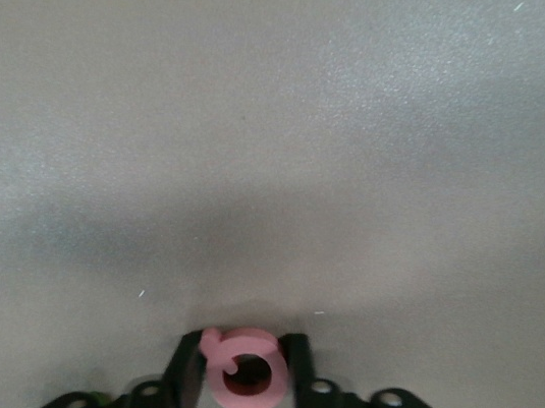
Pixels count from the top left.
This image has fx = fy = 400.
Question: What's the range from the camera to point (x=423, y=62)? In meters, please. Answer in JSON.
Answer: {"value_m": 0.141}

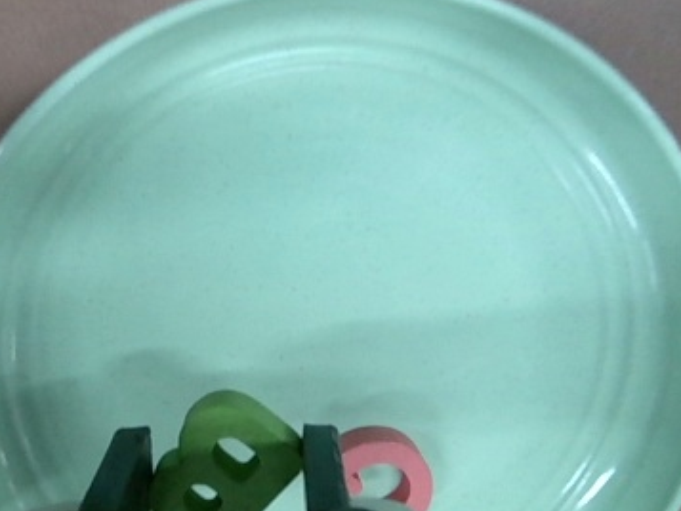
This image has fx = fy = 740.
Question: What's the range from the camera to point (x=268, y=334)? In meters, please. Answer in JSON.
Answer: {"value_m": 0.199}

